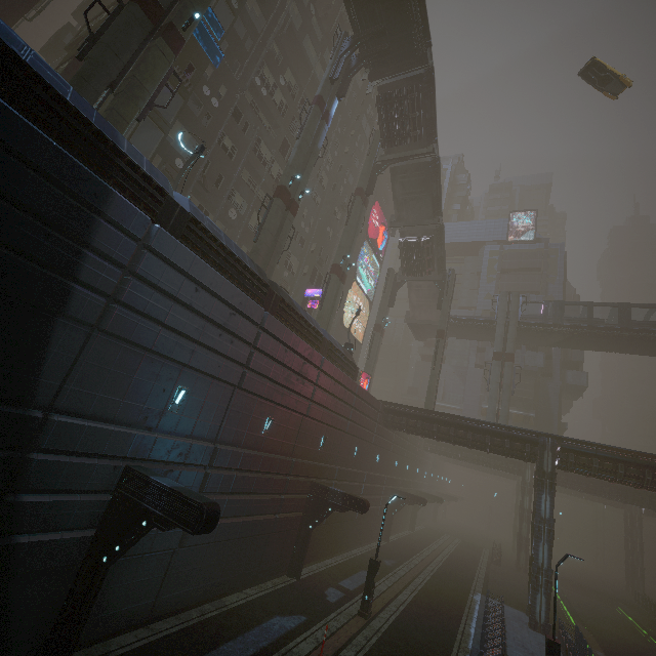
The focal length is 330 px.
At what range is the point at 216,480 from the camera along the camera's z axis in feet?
43.0

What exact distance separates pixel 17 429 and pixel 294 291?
2846cm

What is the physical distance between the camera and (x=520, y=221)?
62094 millimetres

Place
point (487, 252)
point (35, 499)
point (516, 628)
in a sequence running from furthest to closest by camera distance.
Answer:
point (487, 252) → point (516, 628) → point (35, 499)

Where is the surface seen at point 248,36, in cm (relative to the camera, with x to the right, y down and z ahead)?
(-660, -2424, 2727)

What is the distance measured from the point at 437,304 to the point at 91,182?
35893mm

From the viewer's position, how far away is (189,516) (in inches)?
324

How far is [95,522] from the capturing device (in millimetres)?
9273

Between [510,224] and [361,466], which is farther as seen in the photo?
[510,224]

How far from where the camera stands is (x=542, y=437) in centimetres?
2445

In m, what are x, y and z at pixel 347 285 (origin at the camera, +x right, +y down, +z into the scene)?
(2.71, -5.76, 44.44)

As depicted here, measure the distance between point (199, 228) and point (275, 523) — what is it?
14695mm

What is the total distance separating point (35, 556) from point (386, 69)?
38.0 meters

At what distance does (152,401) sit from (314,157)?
70.4 feet

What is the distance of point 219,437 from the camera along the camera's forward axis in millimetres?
13344

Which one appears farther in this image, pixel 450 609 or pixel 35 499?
pixel 450 609

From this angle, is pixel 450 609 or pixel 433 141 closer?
pixel 450 609

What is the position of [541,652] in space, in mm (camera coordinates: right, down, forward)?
(11636, 17664, 17859)

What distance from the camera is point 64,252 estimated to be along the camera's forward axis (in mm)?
8133

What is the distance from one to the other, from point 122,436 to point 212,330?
4.42 meters

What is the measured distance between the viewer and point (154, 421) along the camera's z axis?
35.4ft

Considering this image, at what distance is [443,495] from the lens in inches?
2266

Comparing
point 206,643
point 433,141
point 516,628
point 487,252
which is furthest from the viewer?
point 487,252
